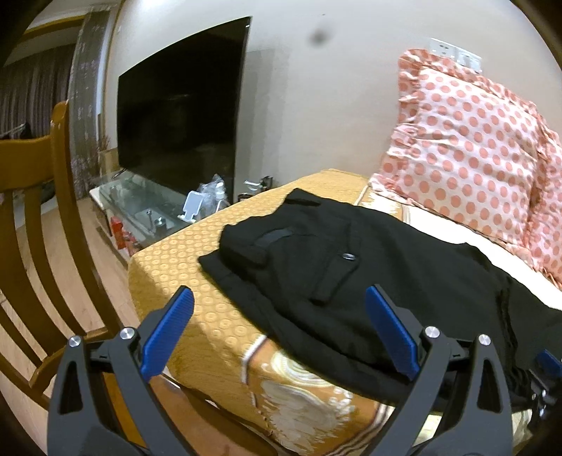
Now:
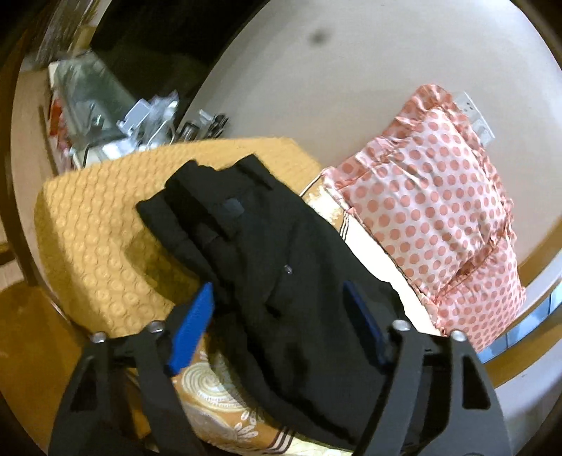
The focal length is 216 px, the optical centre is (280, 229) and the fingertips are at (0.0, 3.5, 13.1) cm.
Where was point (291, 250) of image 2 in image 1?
[350, 241]
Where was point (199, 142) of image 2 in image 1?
[249, 199]
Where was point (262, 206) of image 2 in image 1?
[313, 219]
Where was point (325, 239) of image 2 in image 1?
[382, 226]
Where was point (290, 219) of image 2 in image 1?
[342, 220]
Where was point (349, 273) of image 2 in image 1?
[413, 245]
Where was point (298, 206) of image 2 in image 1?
[348, 209]
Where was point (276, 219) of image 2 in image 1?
[328, 223]
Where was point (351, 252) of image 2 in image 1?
[414, 229]
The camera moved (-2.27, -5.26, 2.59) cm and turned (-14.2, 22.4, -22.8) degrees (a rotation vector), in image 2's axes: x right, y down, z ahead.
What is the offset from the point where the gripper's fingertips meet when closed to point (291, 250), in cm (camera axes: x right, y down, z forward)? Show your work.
In image 1: (350, 241)
Lens distortion: small
Without the rotation = (350, 241) rotated by (14.2, -22.4, 22.8) degrees = (266, 197)
Parallax in y = 197 - 250 = -53 px
Pixels from centre = 197 - 229 = -32 px
Depth = (focal length · move down - pixels from centre · move ahead) / parallax = (216 · (-5.26) - (-32) · 2.59) / (-53) = (-1136.16 - (-82.88)) / (-53) = -1053.28 / (-53) = 19.9 cm
Right of the camera = (x - centre x) · depth / focal length = (291 - 280) · 19.9 / 216 = 1.0 cm
Down from the camera = (y - centre y) · depth / focal length = (250 - 229) · 19.9 / 216 = 1.9 cm
From the fingertips = (right, down, depth) - fingertips = (1.0, 1.9, 19.9) - (0.0, 3.5, 13.1) = (1.0, -1.6, 6.8) cm
Between the fingers? no
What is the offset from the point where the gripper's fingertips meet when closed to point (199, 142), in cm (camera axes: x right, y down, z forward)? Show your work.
In image 1: (249, 199)
Lens distortion: too large to triangulate
Depth ≈ 26.4 cm
Right of the camera ≈ -11.0 cm
Down from the camera ≈ -11.9 cm
From the fingertips = (right, down, depth) - fingertips = (-11.0, -11.9, 26.4) - (0.0, 3.5, 13.1) = (-11.0, -15.4, 13.3) cm
Between the fingers? no
